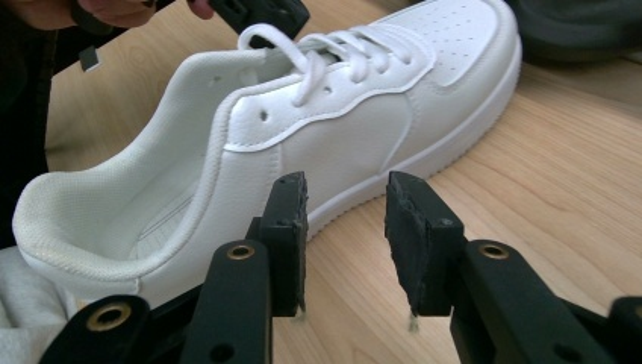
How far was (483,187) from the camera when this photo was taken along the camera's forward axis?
188 millimetres

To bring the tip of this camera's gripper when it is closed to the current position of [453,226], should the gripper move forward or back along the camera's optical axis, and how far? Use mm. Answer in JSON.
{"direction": "back", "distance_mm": 41}

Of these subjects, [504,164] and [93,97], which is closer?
[504,164]

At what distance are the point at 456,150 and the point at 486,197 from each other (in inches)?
1.24

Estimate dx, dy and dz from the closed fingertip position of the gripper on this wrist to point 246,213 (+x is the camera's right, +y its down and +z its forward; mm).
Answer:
(-39, 6, 20)

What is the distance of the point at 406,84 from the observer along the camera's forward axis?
15.3 cm

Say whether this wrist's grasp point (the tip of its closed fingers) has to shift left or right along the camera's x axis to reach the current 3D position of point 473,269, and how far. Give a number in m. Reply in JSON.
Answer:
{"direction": "right", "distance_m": 0.021}

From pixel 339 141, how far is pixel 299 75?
0.107 feet

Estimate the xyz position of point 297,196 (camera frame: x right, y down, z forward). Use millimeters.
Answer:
(-6, 4, 89)

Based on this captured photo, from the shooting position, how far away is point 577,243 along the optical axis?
0.16m

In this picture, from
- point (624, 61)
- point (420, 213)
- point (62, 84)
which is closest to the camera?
point (420, 213)

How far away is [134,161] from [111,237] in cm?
4.2

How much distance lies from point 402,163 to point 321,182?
49mm

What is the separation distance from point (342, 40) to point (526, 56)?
0.15 metres

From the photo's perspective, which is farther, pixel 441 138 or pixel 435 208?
pixel 441 138

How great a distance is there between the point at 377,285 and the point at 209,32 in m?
0.32

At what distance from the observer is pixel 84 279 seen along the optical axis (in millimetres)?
120

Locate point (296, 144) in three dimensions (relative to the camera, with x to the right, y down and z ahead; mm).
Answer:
(-10, -14, 130)

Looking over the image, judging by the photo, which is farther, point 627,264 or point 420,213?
point 627,264

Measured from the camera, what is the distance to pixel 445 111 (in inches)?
6.59

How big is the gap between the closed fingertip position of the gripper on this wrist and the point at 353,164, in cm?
4.7

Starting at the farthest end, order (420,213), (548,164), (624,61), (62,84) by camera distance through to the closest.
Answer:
(62,84) > (624,61) > (548,164) > (420,213)

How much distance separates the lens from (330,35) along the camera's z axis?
162mm

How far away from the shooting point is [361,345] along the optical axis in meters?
0.16

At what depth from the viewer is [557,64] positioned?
0.726 ft

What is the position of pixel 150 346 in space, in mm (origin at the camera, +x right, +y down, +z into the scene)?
(-30, 30, 59)

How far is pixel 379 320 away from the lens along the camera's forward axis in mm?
164
